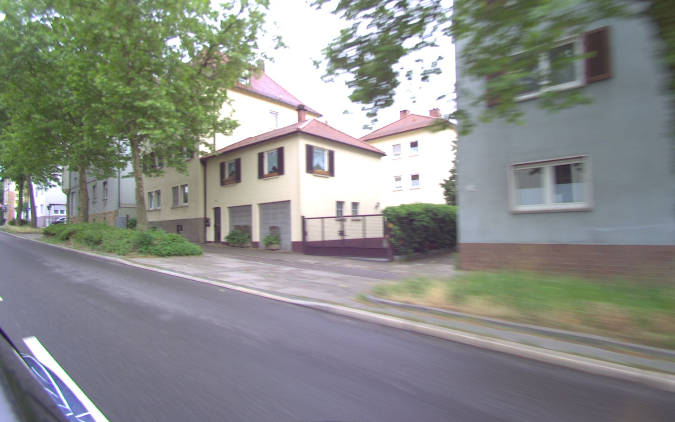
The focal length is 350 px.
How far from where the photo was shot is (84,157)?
20702 mm

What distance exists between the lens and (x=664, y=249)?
8.01 metres

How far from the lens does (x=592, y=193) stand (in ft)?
29.4

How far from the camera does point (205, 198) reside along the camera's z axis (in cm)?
2205

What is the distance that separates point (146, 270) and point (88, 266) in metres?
2.58

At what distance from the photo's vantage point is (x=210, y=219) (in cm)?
2175

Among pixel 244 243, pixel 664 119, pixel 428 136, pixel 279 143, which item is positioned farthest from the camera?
pixel 428 136

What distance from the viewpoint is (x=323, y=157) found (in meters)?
18.1

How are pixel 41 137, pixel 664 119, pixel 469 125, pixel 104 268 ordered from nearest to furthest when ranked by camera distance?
pixel 469 125 → pixel 664 119 → pixel 104 268 → pixel 41 137

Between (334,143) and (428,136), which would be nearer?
(334,143)

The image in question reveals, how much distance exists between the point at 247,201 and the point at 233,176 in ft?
6.78

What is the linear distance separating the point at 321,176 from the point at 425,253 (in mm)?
6266

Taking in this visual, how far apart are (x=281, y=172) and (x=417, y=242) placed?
7426mm

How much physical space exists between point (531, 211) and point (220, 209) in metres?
16.5

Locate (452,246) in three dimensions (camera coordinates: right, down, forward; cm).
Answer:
(585, 174, 1704)

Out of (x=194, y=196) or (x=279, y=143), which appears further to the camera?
(x=194, y=196)

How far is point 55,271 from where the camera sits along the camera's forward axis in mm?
9907

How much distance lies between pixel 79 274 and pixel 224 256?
620cm

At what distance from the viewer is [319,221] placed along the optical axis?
1733 centimetres

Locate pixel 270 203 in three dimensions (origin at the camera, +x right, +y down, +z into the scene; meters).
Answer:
(-3.17, -0.33, 18.01)

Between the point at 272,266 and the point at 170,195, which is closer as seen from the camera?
the point at 272,266

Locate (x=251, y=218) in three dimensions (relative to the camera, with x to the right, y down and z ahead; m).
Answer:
(-4.43, 0.46, 19.20)

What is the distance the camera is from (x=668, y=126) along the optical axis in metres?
8.00
